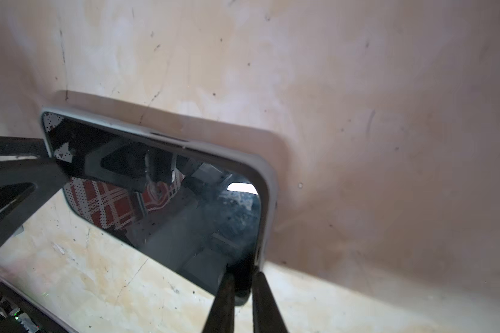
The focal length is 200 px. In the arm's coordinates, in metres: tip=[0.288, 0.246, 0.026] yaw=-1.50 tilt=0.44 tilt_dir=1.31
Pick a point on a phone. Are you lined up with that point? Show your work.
Phone: pixel (182, 198)
Spot straight below the gripper: (242, 288)
Error right in the picture ≈ -0.030 m
Error up in the picture ≈ 0.037 m
Picture right, in the arm's axes = (cos(yaw), sin(yaw)) = (cos(-1.50), sin(-1.50)) = (0.071, -0.997)
Picture up, in the arm's axes = (-sin(yaw), cos(yaw)) = (0.997, 0.071)
Move = error right × picture right + error up × picture up = -0.030 × (0.071, -0.997) + 0.037 × (0.997, 0.071) = (0.035, 0.033) m
Goal = tip + move = (0.288, 0.246) + (0.035, 0.033) = (0.323, 0.279) m
Length of the move = √(0.035² + 0.033²) = 0.048 m
Lined up (within 0.02 m)? 0.048 ≥ 0.02, so no
